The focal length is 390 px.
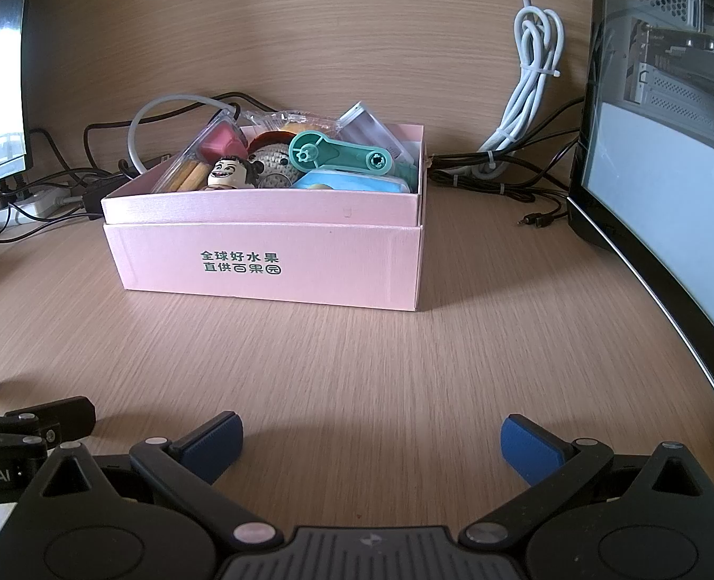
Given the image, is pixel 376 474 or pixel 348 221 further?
pixel 348 221

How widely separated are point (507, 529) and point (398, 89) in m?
0.396

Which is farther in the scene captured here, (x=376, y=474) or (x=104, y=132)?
(x=104, y=132)

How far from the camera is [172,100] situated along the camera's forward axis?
0.361 metres

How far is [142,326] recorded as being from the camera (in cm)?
21.3

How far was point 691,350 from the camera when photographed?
150 mm

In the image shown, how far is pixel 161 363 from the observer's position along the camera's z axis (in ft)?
0.616

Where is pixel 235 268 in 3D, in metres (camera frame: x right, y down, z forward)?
(-0.069, -0.013, 0.219)

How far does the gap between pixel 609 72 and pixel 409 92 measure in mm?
197

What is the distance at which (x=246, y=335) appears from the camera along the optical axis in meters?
0.205

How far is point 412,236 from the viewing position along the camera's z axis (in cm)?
19.2

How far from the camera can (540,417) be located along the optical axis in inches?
6.13

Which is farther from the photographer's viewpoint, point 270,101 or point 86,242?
point 270,101

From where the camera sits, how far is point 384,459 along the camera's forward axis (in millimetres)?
143

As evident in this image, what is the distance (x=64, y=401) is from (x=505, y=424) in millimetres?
171

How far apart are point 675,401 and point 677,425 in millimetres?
18

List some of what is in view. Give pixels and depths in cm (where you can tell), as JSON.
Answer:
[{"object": "pink cardboard box", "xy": [270, 263], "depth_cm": 21.3}, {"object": "blue case", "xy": [350, 182]}, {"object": "bundled white cable", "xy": [530, 89]}]

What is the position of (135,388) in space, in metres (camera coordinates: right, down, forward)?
(-0.112, 0.047, 0.172)
